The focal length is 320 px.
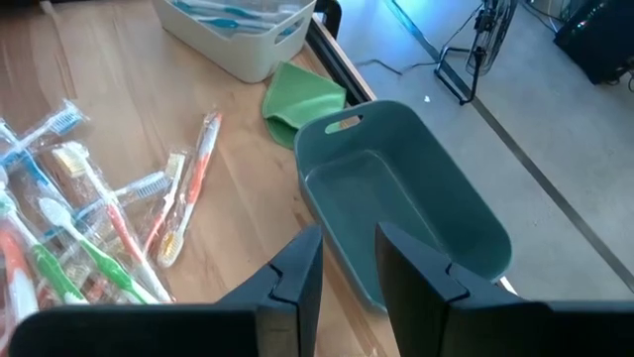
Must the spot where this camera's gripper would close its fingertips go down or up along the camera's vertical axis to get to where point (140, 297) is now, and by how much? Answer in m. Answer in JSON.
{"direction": "down", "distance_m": 0.076}

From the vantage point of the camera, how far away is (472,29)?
7.031 ft

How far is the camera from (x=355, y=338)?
0.976 feet

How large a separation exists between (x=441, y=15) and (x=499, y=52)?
0.458 m

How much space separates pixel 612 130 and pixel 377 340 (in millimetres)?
2403

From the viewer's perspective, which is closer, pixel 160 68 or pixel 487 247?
pixel 487 247

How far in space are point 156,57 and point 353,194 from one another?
1.016ft

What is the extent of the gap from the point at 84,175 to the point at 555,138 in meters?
2.154

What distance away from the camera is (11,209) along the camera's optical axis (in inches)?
10.21

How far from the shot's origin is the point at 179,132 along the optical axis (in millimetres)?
366

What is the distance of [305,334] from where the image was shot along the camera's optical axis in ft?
0.222

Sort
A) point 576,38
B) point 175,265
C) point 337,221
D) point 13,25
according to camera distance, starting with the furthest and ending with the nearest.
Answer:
point 576,38, point 13,25, point 337,221, point 175,265

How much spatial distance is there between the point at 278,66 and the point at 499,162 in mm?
1534

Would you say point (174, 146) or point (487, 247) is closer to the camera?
point (487, 247)

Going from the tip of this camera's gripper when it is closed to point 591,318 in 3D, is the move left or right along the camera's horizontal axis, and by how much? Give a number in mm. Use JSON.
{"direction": "right", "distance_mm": 19}

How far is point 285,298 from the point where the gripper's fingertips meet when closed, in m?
0.054

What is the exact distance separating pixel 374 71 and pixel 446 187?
155.0 centimetres

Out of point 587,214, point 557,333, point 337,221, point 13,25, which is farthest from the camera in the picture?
point 587,214

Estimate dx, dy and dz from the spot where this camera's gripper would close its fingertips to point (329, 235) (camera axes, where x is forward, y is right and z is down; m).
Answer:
(0.192, -0.004, 0.034)

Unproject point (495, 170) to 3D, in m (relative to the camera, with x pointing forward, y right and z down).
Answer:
(1.586, 0.858, -0.044)

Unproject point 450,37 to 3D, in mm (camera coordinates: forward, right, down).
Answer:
(2056, 820, -913)

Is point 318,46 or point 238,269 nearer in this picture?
point 238,269

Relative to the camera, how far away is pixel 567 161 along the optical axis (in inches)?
67.77

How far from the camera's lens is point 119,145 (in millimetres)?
344

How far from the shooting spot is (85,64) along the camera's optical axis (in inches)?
15.17

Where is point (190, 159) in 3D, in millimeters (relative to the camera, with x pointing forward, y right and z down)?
(347, -143, -22)

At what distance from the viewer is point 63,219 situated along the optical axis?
264 millimetres
